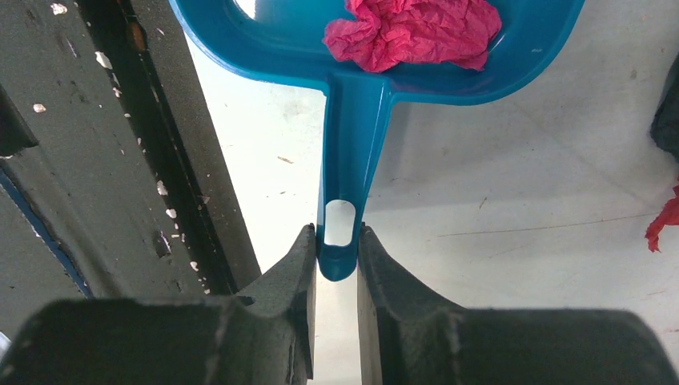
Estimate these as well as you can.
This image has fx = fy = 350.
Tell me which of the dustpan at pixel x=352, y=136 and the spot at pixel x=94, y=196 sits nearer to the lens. the dustpan at pixel x=352, y=136
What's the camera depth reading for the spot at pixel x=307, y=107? 136 millimetres
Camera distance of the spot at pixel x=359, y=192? 129 millimetres
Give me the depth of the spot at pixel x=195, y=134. 148 millimetres
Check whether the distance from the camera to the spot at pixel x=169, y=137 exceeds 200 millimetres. no
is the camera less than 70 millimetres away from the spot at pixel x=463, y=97 no
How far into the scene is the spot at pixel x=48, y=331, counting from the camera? 32 millimetres
